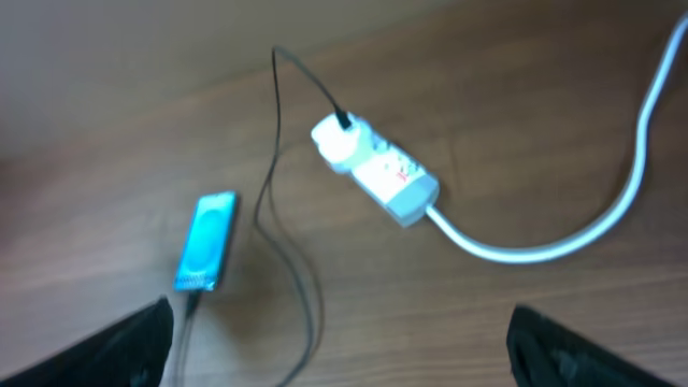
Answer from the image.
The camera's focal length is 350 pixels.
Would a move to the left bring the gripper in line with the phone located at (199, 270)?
yes
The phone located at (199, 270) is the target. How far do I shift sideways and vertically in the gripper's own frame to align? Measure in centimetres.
18.9cm to the left, 21.4cm down
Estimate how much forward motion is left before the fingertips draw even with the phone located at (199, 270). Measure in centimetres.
about 30.3cm
